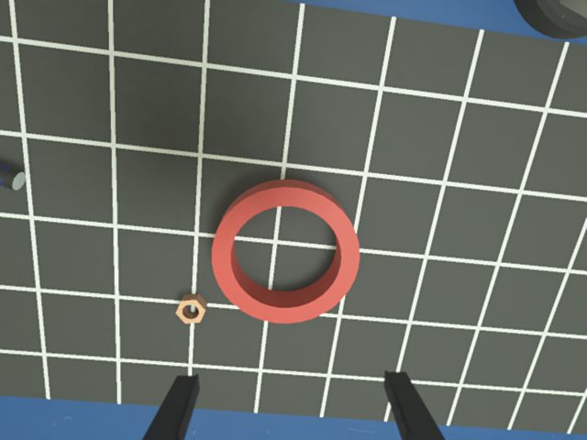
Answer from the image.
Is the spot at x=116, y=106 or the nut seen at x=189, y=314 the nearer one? spot at x=116, y=106
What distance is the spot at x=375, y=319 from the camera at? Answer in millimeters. 308
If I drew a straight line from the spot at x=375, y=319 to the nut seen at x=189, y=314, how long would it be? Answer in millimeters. 147
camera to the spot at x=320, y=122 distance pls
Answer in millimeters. 259
